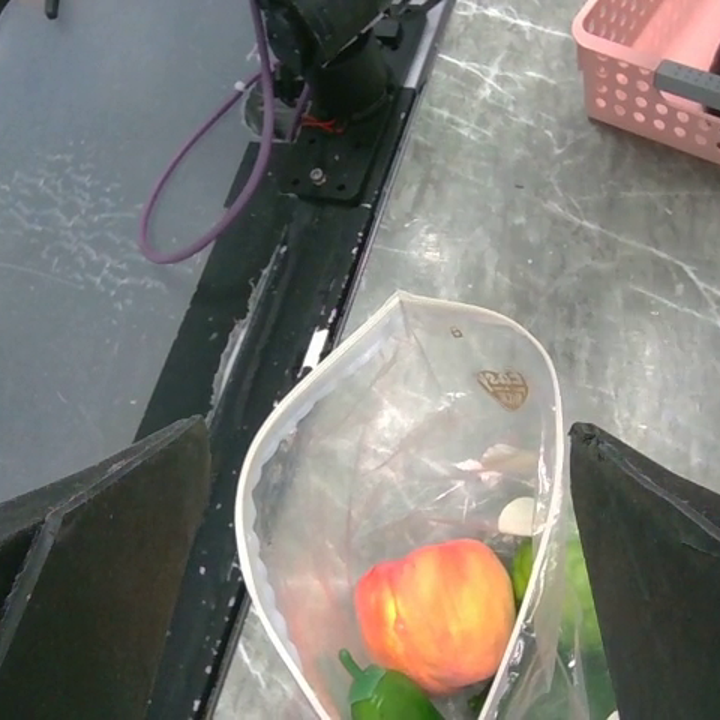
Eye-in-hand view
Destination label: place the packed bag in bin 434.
Along the approach vector, what's the offset from the TCP to the red-pink fruit at (438, 608)?
=> Roughly 2.3 cm
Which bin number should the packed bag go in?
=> The packed bag should go in bin 434.
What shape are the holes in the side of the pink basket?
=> Small and round
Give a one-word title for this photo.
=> Gripper
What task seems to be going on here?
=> Bagging toy produce
